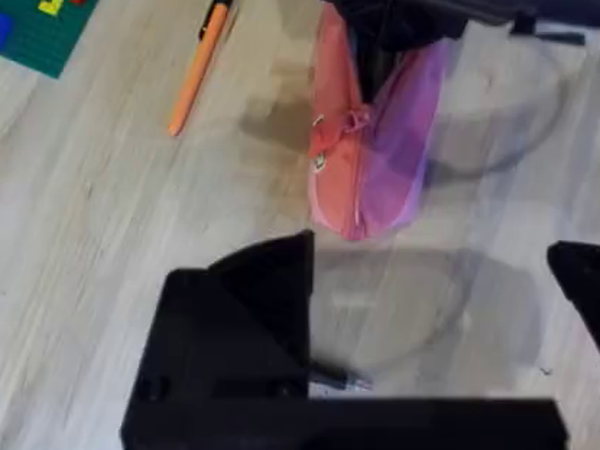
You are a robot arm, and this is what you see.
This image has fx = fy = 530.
Question: From the camera, how far is the table at (28, 284)? No need to be exact.
Answer: 415 mm

Question: need distance the table at (28, 284) to the spot at pixel (519, 222)
No need to be exact.
Answer: 377 mm

Question: Where along the depth axis is the spot at pixel (519, 222), counting from the camera? No need to be exact.
Answer: 384 mm

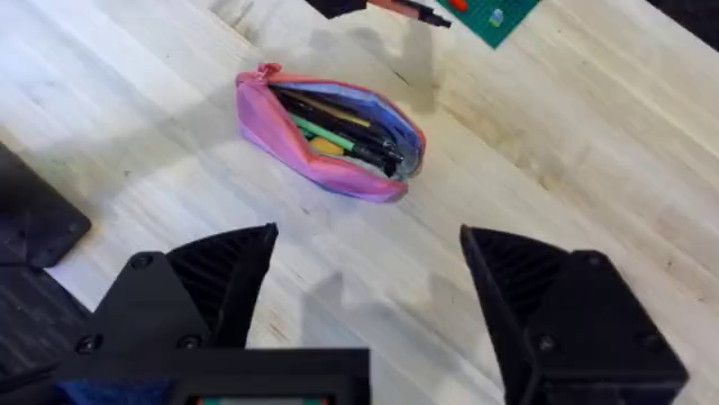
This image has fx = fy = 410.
Question: From the camera, how far is the spot at pixel (358, 72)? No need to be exact.
Answer: 529 mm

Question: need distance the bag at (331, 134) to the spot at pixel (358, 72)
No need to be exact.
Answer: 111 mm

Question: Where along the depth axis is the spot at pixel (28, 194), counting from the camera? No need to be exact.
Answer: 466 mm

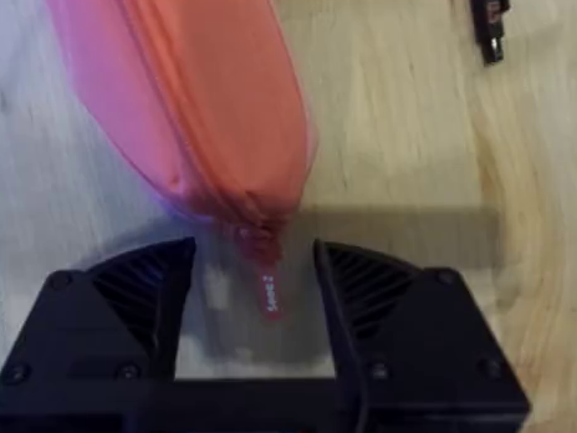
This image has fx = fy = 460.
Question: From the camera, how far is the pen at (489, 21)? No need to be exact.
Answer: 205 mm

Question: need distance the spot at pixel (286, 304) to the pen at (489, 21)
No need to be exact.
Answer: 155 mm

Question: Where along the depth axis is the spot at pixel (332, 208), counting from the camera? No need to be exact.
Answer: 215 mm

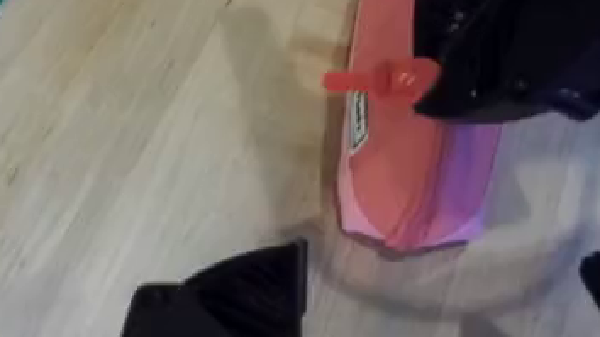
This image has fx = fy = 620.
Question: From the camera, how far is the bag at (399, 165)? No need to be exact.
Answer: 284 mm

Question: need distance the bag at (399, 165) to the spot at pixel (63, 104)
No need to be exact.
Answer: 195 mm

Question: Where along the depth axis is the spot at pixel (163, 109), counting from the camera? No need to be exact.
Answer: 357 mm

